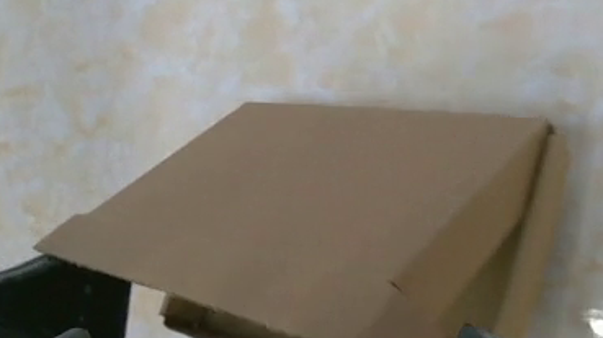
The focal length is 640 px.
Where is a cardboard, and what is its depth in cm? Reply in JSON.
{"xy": [327, 244], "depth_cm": 24.5}
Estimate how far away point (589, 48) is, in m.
0.312
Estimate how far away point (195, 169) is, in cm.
33.7
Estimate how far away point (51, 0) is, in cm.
57.6
